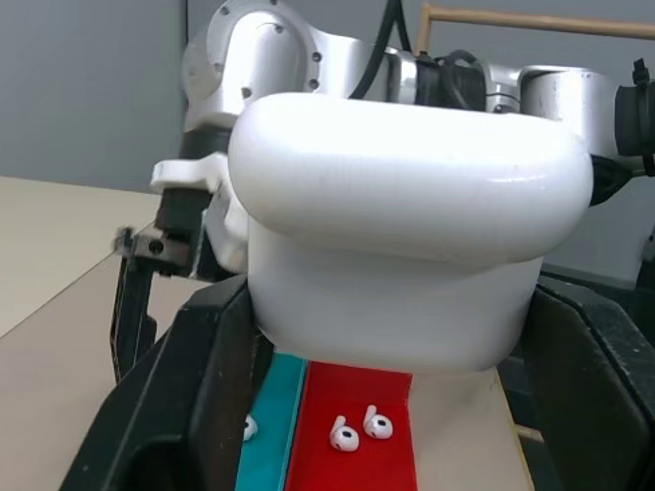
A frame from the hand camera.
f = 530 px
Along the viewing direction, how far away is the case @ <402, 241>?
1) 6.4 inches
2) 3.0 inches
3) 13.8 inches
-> 2)
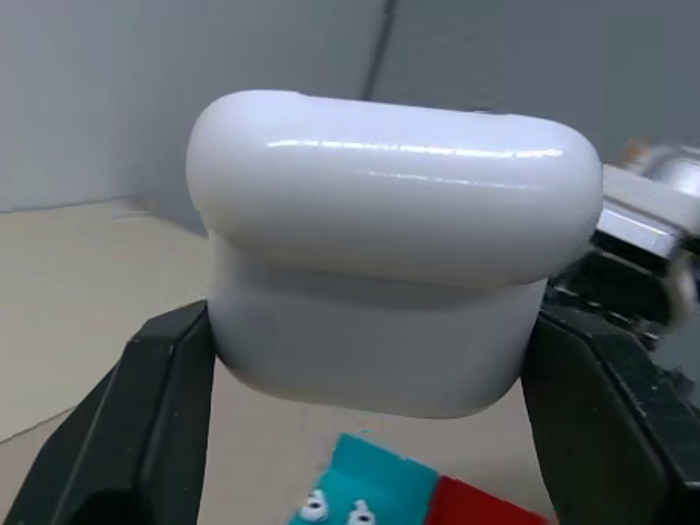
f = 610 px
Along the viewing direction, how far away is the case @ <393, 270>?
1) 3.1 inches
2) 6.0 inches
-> 1)
